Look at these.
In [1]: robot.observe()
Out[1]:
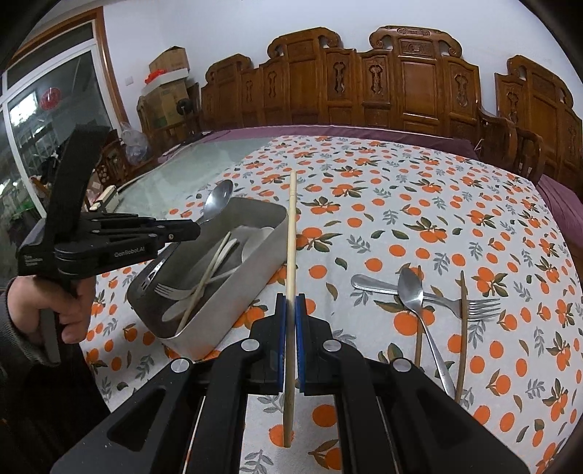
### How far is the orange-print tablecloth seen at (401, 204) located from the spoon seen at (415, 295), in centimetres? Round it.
18 centimetres

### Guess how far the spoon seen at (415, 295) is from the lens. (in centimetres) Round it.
20 centimetres

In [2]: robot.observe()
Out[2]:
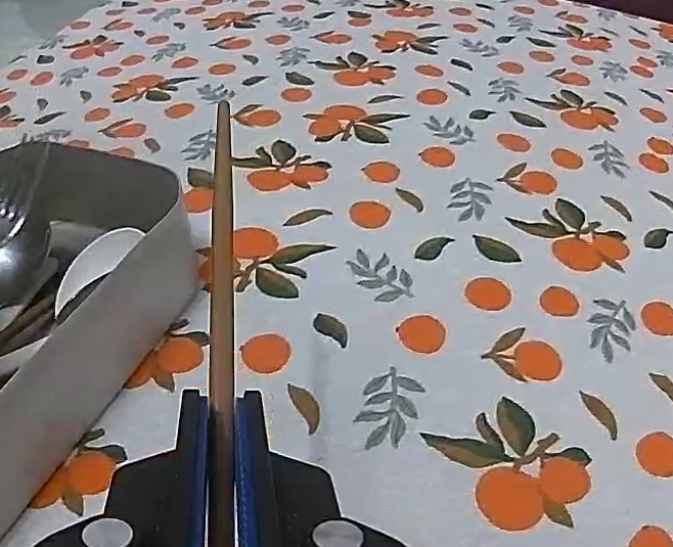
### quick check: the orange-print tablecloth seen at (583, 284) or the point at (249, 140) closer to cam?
the orange-print tablecloth seen at (583, 284)

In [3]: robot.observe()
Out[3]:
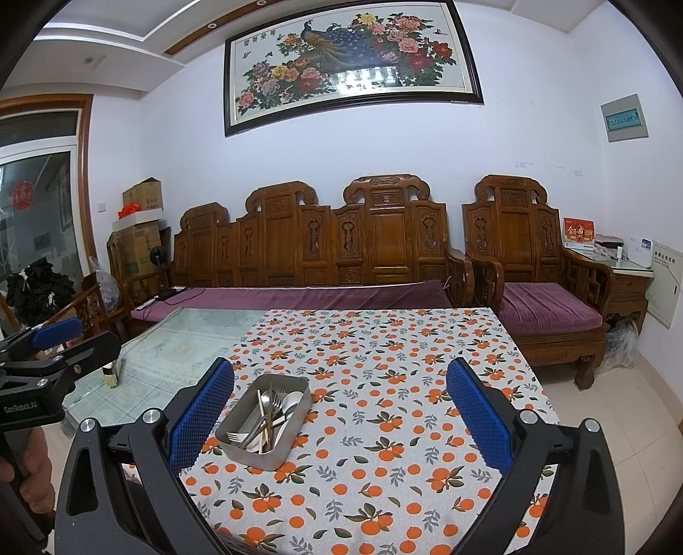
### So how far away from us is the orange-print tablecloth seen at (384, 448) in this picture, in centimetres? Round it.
39 centimetres

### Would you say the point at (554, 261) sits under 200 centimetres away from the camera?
yes

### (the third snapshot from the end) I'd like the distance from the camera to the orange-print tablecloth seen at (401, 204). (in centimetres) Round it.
33 centimetres

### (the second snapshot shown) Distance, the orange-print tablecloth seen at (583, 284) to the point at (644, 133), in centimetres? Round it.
17 centimetres

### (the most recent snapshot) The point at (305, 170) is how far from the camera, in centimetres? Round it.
159 centimetres

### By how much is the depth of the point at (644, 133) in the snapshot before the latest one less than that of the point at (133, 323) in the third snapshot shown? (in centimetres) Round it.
104 centimetres

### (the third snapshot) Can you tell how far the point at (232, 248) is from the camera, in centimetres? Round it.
178 centimetres

